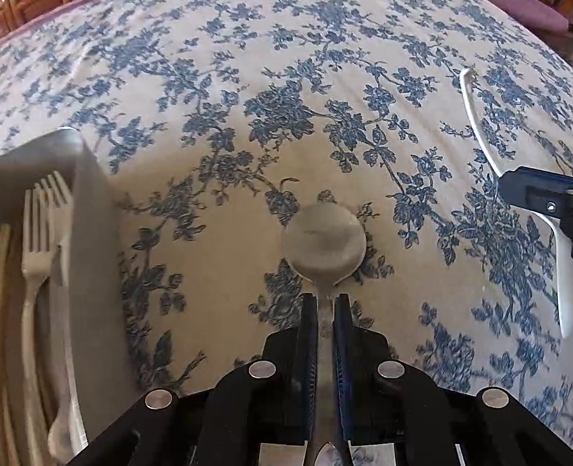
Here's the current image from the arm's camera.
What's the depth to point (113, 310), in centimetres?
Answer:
14.9 centimetres or so.
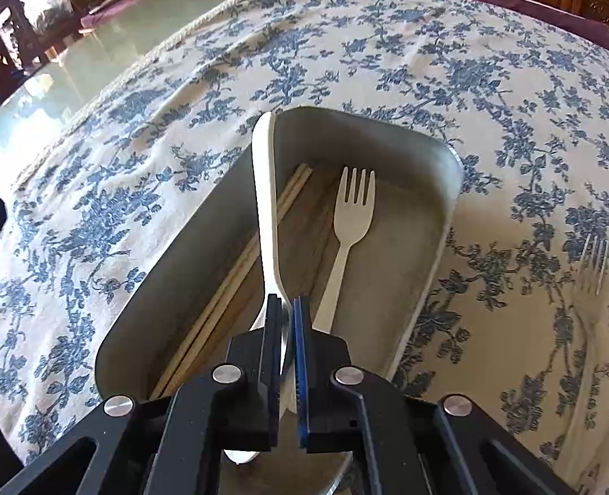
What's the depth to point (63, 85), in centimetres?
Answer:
43.0 centimetres or so.
